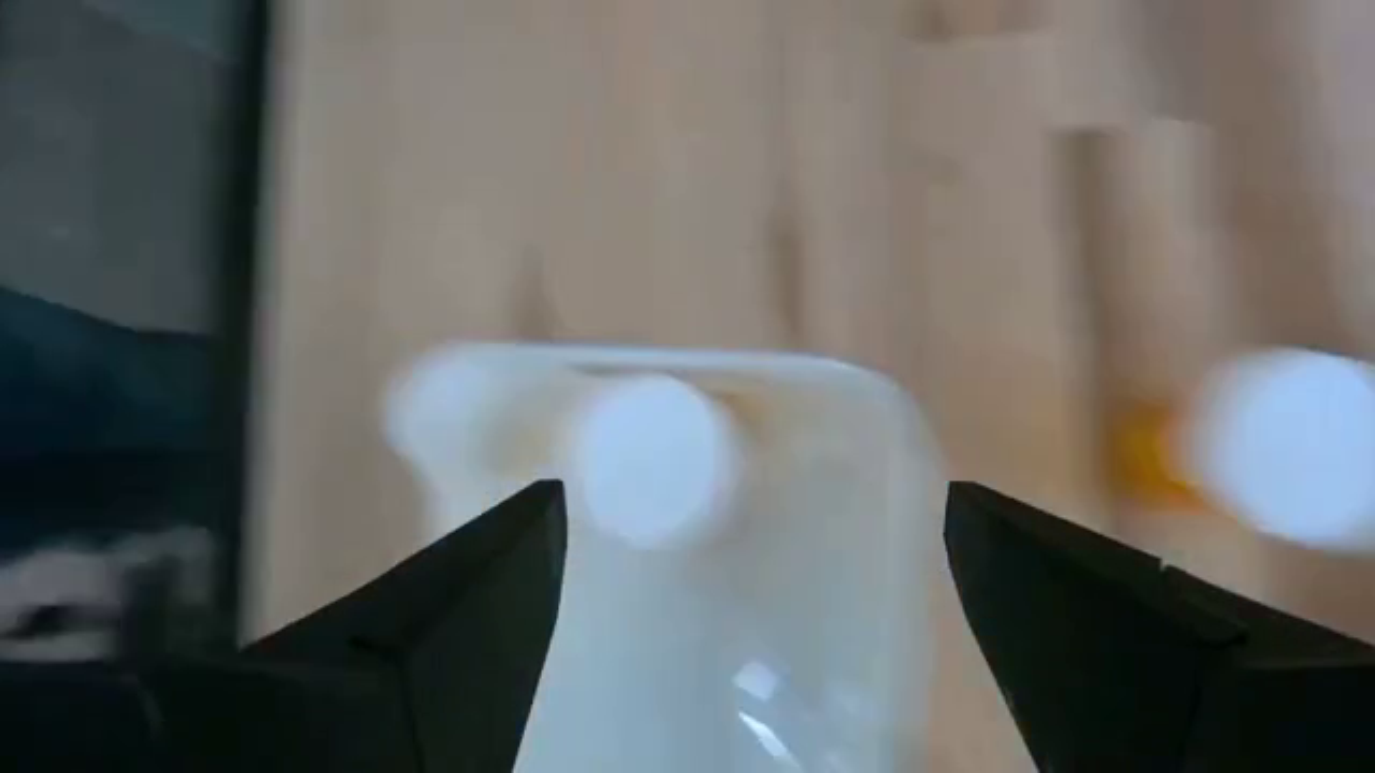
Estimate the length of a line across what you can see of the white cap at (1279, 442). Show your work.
True span ≈ 4.4 cm
Endpoints: (1279, 351), (1279, 535)
Apparent span = 535 − 351 = 184 px
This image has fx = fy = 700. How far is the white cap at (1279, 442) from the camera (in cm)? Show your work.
Distance = focal length × true span / apparent span = 700 × 4.4 / 184 = 16.7 cm
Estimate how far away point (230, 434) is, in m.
0.288
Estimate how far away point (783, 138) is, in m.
0.262
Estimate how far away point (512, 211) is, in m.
0.278
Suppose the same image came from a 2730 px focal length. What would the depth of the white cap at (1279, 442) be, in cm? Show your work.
Distance = focal length × true span / apparent span = 2730 × 4.4 / 184 = 65.3 cm
